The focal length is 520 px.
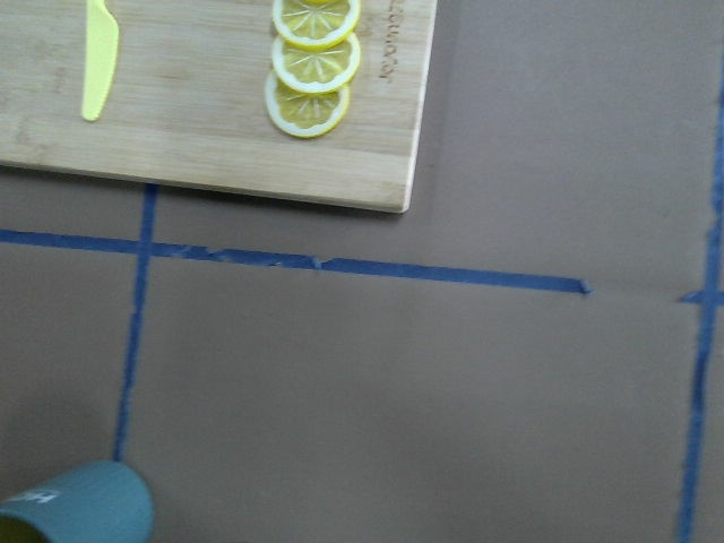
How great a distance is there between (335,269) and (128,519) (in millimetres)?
213

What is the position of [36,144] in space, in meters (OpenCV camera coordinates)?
(-0.234, -0.090, 0.373)

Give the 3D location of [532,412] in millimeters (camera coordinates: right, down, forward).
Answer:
(115, 98, 358)

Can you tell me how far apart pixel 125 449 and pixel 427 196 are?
283 millimetres

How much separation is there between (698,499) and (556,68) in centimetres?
30.8

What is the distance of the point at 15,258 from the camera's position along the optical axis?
1.270 feet

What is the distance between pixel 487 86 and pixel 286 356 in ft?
0.776

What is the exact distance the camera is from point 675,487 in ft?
1.147

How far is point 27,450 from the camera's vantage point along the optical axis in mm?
381

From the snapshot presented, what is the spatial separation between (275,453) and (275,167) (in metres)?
0.200

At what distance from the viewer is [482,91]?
36.6cm

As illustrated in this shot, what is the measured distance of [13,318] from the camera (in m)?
0.385

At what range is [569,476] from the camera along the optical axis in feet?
1.163

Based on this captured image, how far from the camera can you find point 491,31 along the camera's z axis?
36.7 centimetres

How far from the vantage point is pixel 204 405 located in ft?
1.227

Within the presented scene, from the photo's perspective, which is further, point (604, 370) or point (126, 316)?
point (126, 316)

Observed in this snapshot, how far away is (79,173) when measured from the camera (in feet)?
1.236

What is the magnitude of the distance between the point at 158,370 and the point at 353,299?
15.0cm

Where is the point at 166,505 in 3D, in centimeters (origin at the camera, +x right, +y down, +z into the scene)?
(-14.1, 16.8, 37.4)
